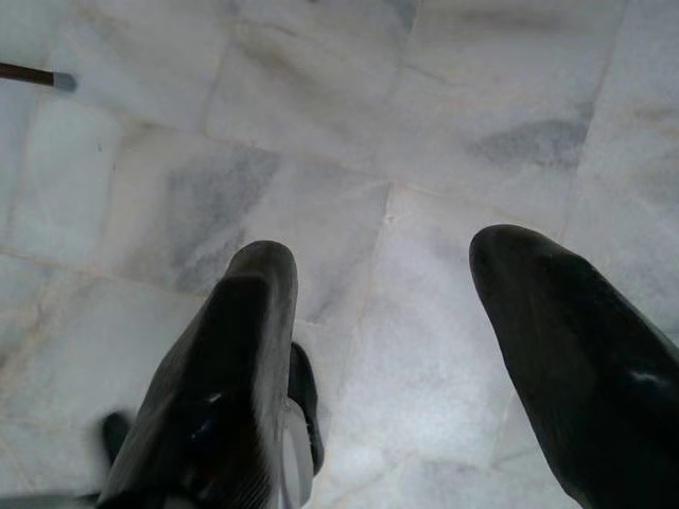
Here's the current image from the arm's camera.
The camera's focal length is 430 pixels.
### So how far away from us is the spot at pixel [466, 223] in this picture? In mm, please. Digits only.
660

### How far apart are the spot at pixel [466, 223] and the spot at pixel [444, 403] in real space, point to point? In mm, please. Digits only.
275

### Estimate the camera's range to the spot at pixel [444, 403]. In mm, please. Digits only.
636

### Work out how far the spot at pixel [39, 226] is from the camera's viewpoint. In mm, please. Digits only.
662

